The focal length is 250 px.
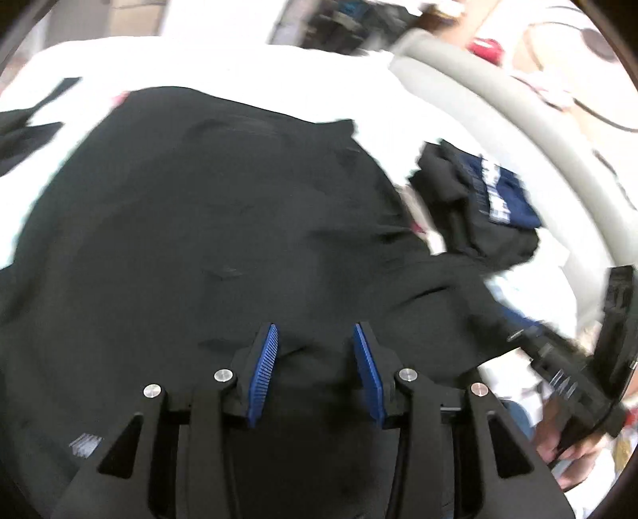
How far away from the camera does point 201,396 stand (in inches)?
2.56

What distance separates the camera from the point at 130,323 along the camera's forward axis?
0.453 ft

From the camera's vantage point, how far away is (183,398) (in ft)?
0.22

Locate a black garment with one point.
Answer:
(192, 224)
